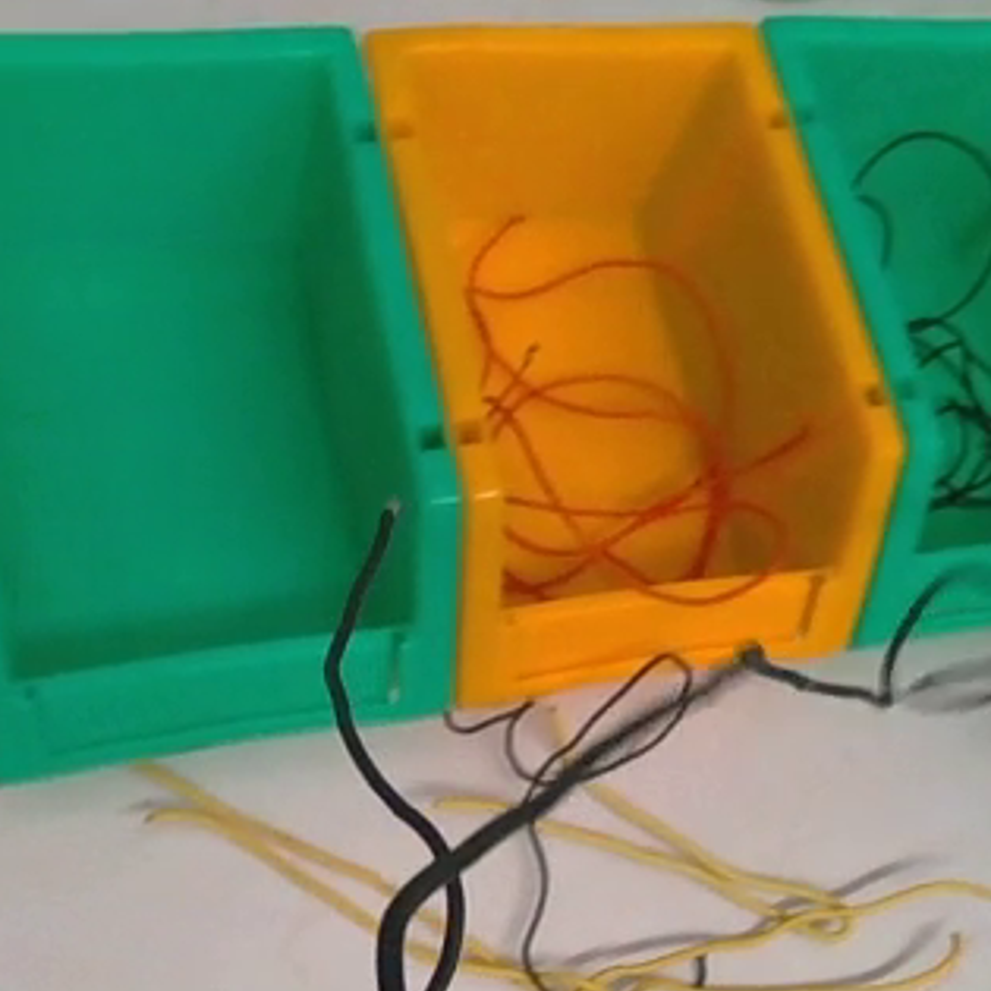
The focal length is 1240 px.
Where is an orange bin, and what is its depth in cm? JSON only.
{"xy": [671, 423], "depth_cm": 39.8}
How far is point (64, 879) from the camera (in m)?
0.33
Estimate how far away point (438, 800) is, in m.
0.35
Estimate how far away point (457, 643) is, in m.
0.32
